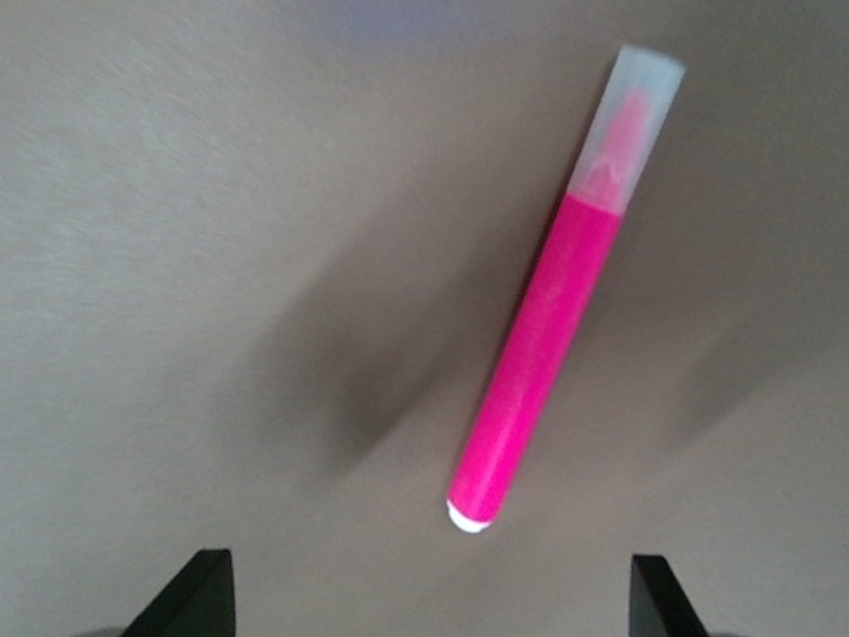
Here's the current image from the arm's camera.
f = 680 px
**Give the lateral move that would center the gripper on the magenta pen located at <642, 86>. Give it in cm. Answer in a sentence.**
With respect to the gripper tips, the lateral displacement of the magenta pen located at <642, 86> is 4.7 cm to the right.

